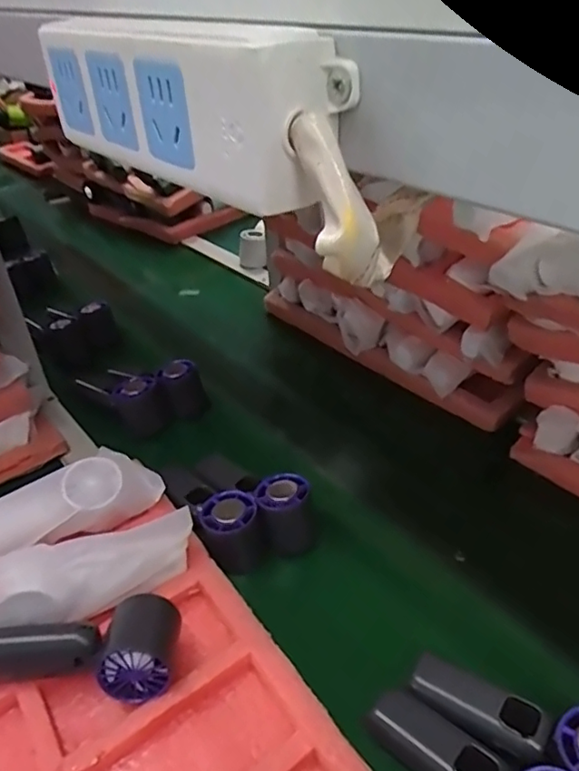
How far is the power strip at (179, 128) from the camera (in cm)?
22.6
